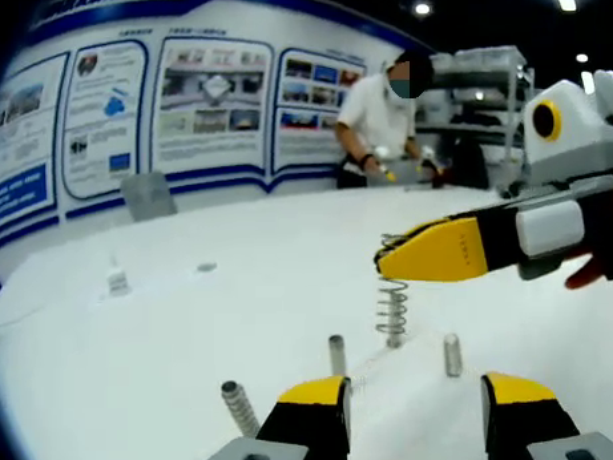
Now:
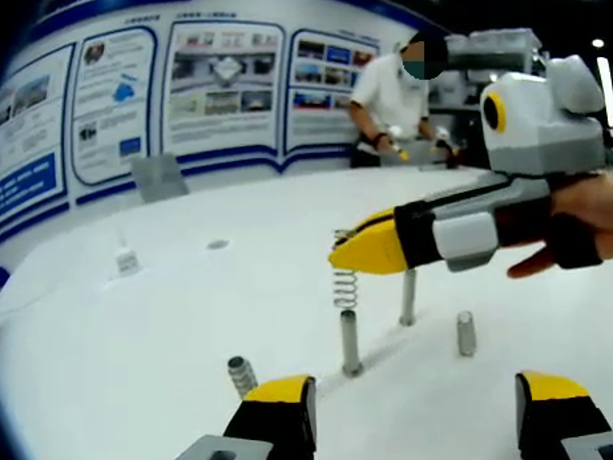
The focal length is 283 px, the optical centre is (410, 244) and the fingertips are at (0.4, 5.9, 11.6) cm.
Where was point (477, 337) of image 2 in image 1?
[463, 358]
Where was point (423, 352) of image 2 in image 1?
[410, 373]
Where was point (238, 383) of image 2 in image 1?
[232, 406]
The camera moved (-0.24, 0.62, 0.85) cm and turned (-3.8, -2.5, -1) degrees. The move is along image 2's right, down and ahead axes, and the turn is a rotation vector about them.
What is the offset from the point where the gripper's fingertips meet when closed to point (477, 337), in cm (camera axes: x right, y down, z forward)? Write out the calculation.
Same point in image 1: (463, 358)
Lens distortion: small
Corrected for the turn = (463, 358) rotated by (3.8, 2.5, 1) degrees = (473, 339)
Shift in x = 473 - 477 = -4 px, too small to triangulate
Estimated depth ≈ 25.8 cm
Right of the camera ≈ 6.5 cm
Down from the camera ≈ 9.0 cm
Offset = (right, down, depth) - fingertips = (6.5, 9.0, 25.8) - (0.4, 5.9, 11.6) = (6.1, 3.1, 14.2) cm
Between the fingers? no
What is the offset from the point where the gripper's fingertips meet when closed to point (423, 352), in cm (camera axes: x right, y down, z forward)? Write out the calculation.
Same point in image 1: (410, 373)
Lens distortion: small
Corrected for the turn = (410, 373) rotated by (3.8, 2.5, 1) degrees = (420, 351)
Shift in x = 420 - 423 = -3 px, too small to triangulate
Estimated depth ≈ 23.5 cm
Right of the camera ≈ 1.2 cm
Down from the camera ≈ 9.5 cm
Offset = (right, down, depth) - fingertips = (1.2, 9.5, 23.5) - (0.4, 5.9, 11.6) = (0.8, 3.6, 11.9) cm
Between the fingers? no
